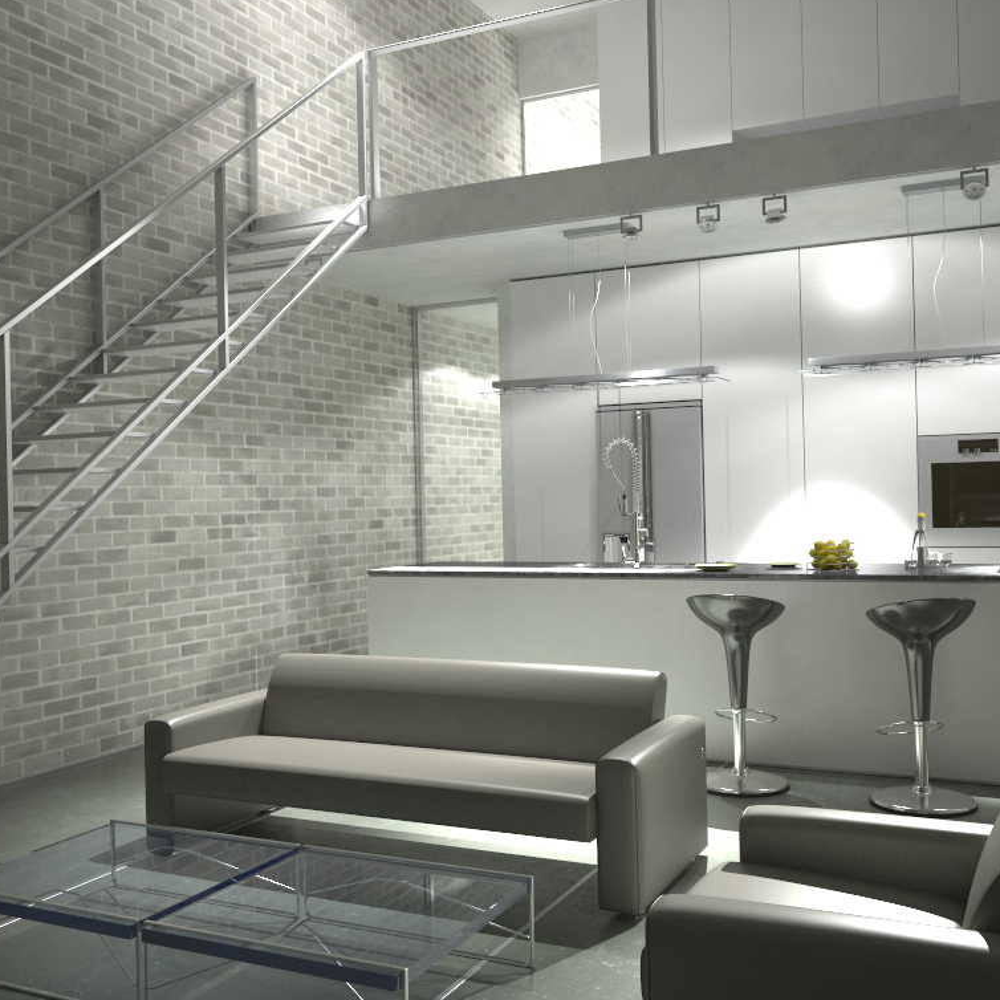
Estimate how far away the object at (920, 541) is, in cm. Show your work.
Edges: (920, 511), (920, 572)
Actual span ≈ 31.9 cm
Span in pixels = 572 - 511 = 61 px
Focal length ≈ 1180 px
Depth = focal length * actual span / span in pixels = 1180 * 31.9 / 61 = 617.1 cm
